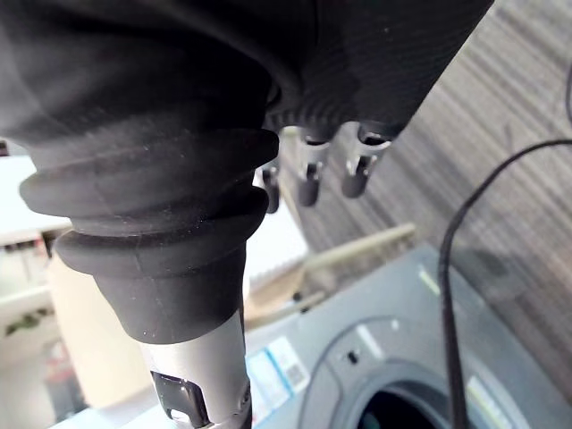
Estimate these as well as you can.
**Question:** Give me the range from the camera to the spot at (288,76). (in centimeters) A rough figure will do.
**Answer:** 6 centimeters

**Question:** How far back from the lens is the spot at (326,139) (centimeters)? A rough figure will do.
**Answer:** 13 centimeters

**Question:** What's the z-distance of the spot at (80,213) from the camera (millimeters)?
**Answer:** 51 millimeters

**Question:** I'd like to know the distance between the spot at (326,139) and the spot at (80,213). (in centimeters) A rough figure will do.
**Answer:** 11 centimeters

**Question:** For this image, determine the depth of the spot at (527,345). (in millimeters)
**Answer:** 601 millimeters

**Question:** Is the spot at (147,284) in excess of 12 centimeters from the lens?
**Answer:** nope

